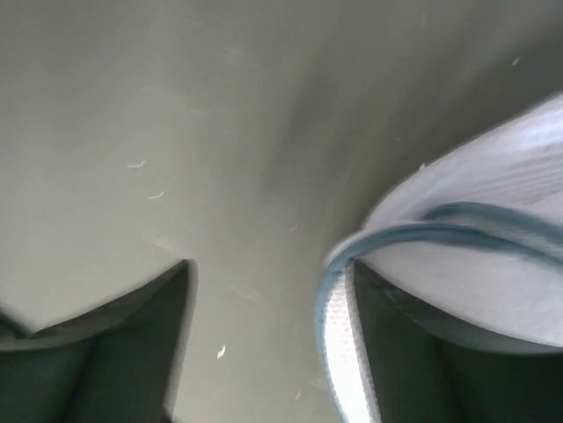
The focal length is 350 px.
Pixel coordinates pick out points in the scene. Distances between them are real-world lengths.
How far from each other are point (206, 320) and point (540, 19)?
24.2cm

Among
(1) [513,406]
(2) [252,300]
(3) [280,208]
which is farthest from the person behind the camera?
(2) [252,300]

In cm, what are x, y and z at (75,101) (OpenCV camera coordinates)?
(-12.3, -6.7, 20.4)

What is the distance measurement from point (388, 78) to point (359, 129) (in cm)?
2.4

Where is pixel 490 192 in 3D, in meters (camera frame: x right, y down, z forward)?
(0.084, -0.009, 0.137)

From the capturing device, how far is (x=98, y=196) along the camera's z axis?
0.231 meters

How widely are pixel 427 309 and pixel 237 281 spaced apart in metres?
0.149

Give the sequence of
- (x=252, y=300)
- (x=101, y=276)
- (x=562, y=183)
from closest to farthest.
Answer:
(x=562, y=183), (x=252, y=300), (x=101, y=276)

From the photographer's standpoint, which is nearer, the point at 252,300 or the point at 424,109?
the point at 424,109

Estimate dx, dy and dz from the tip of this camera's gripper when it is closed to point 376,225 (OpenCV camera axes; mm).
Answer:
(49, -15, 18)

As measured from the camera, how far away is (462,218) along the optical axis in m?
0.145

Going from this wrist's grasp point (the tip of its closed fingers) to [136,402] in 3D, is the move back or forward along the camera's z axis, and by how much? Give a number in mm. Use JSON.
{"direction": "back", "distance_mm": 66}

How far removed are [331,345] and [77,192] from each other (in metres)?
0.198

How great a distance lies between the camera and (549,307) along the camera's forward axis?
0.475 feet

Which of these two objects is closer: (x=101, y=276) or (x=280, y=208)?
(x=280, y=208)

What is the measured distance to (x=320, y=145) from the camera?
0.165m

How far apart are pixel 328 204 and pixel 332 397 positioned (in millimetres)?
145

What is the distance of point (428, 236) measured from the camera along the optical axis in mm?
151

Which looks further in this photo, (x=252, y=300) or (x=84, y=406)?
(x=252, y=300)

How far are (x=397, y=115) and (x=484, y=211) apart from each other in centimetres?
5.3

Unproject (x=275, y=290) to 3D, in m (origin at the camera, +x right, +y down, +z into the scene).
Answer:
(-0.003, 0.047, 0.214)

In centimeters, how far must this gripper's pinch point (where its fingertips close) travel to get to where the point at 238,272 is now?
7.4

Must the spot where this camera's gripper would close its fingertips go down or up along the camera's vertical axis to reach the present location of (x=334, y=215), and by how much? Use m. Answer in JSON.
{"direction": "up", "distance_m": 0.020}

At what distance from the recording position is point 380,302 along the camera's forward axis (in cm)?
9.7

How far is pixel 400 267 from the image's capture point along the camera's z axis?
0.164m

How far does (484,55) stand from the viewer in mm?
129

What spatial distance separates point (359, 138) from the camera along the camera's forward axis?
158 millimetres
